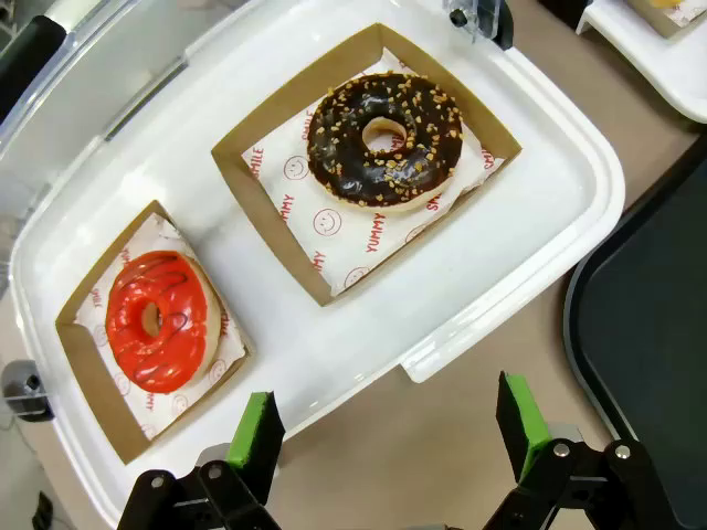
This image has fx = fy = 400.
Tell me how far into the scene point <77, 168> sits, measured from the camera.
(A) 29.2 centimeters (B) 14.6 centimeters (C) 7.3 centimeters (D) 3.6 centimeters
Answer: (A) 29.2 centimeters
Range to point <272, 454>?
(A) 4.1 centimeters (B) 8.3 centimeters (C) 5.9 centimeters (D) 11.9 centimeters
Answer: (D) 11.9 centimeters
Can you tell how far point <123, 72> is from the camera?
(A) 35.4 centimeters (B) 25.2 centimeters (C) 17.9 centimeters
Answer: (B) 25.2 centimeters
